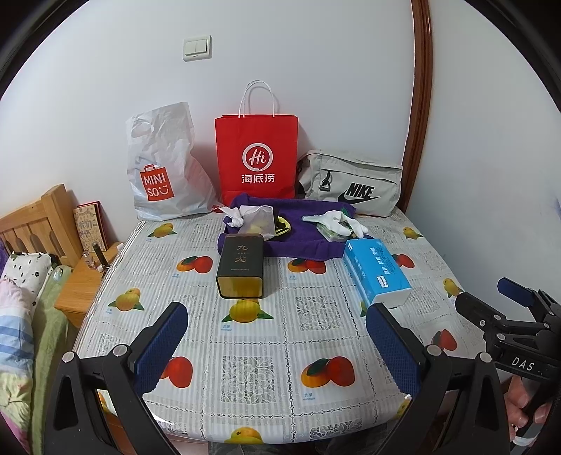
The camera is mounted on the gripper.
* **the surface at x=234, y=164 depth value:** 58cm
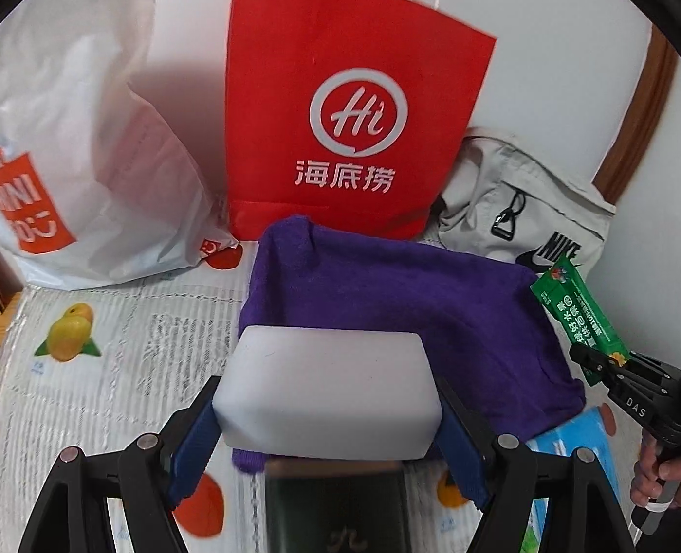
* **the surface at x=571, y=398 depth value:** 23cm
